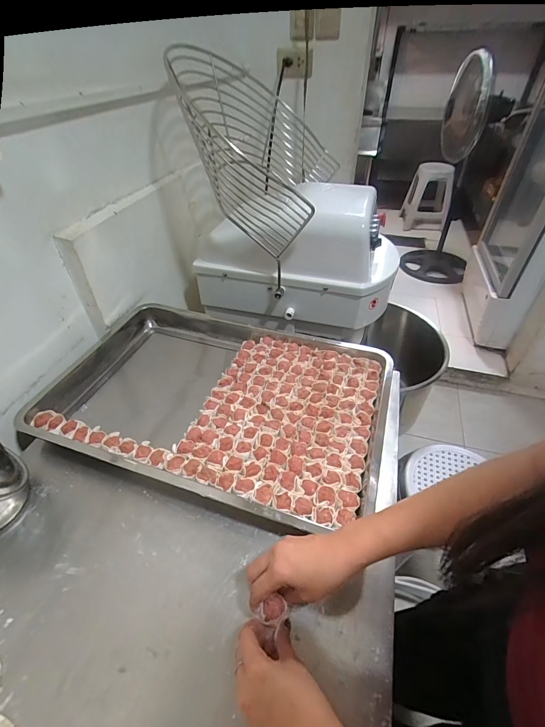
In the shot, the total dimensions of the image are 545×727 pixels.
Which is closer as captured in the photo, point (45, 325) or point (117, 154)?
point (45, 325)

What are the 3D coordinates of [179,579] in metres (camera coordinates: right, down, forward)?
(-0.119, 0.276, 0.439)

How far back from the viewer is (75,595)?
1.395 ft

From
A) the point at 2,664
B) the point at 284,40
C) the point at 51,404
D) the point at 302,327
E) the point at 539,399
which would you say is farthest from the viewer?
the point at 539,399

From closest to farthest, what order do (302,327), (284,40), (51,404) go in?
(51,404) → (302,327) → (284,40)

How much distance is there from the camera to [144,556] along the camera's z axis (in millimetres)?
457

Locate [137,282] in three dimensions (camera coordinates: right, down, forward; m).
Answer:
(-0.326, -0.196, 0.829)

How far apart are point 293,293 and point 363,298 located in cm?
17.5

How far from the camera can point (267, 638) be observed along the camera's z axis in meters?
0.379

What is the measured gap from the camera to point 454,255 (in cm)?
241.5

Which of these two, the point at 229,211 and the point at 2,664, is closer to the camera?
the point at 2,664

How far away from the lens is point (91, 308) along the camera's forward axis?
71.4cm

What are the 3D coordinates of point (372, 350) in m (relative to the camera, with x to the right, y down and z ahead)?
(0.202, -0.026, 0.688)

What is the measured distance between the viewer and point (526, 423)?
154.1 cm

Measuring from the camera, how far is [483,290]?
85.25 inches

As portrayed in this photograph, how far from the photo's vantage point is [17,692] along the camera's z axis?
1.179 feet

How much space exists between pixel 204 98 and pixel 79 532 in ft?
3.261

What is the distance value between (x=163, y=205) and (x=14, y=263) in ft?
1.338

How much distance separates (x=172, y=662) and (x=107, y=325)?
60.9 centimetres

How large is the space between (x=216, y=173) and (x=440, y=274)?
2.088 m

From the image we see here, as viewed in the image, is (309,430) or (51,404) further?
(51,404)

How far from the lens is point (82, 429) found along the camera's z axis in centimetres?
57.1

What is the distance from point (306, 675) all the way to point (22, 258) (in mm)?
727
